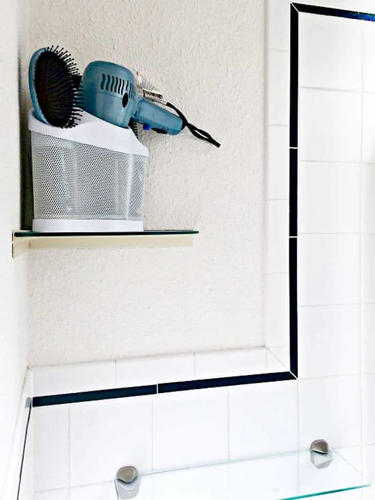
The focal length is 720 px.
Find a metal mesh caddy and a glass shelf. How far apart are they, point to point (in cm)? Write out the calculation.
Metal mesh caddy: at (86, 177), depth ≈ 112.5 cm
Glass shelf: at (101, 239), depth ≈ 115.3 cm
Gap across the image ≈ 9.8 cm
Depth gap = 115.3 - 112.5 = 2.8 cm
Distance = √(gap across the image² + depth gap²) = √(9.8² + 2.8²) = 10.2 cm
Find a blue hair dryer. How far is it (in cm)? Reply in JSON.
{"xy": [123, 100], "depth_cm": 114.0}
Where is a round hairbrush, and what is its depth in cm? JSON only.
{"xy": [55, 87], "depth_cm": 107.9}
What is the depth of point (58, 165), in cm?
110.9
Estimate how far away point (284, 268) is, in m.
1.403
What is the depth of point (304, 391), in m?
1.423
